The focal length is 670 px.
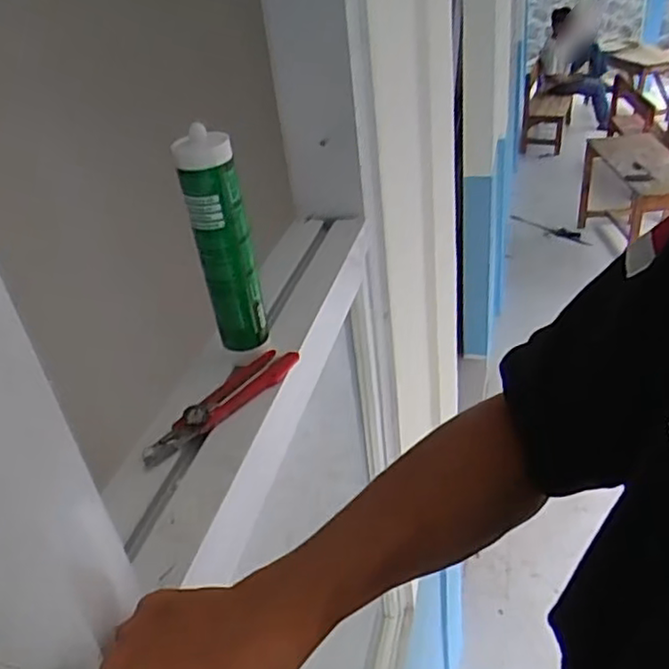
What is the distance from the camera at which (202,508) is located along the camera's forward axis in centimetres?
51.7

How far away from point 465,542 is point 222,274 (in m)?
0.313

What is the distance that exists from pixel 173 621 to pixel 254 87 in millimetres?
787

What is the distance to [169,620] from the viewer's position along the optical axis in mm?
375

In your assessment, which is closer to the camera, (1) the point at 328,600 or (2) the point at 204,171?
(1) the point at 328,600

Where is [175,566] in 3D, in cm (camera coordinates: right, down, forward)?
(-11.2, 16.3, 47.2)

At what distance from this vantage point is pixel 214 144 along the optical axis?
54.8 cm

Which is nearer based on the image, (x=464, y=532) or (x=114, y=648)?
(x=114, y=648)

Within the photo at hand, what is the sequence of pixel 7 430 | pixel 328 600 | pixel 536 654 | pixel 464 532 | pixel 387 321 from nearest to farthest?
pixel 7 430, pixel 328 600, pixel 464 532, pixel 387 321, pixel 536 654

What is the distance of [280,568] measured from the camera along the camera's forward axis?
1.293 ft

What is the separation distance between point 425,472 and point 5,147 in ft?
1.620

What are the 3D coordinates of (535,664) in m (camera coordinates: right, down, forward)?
(0.680, 1.120, 2.277)

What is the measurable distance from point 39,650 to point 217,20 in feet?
2.313

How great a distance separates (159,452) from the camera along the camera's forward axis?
22.20 inches

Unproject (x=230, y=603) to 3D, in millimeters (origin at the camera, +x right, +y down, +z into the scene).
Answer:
(-59, 154, 384)

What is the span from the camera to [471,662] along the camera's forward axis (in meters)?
2.242

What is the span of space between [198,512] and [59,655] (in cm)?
13.7

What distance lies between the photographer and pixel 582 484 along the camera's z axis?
439 mm

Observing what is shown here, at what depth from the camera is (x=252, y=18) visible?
827 mm

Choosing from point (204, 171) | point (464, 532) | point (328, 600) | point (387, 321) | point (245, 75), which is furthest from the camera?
point (387, 321)

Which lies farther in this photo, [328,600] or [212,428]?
[212,428]

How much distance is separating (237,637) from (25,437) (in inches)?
6.17

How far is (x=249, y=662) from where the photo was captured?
0.358 meters
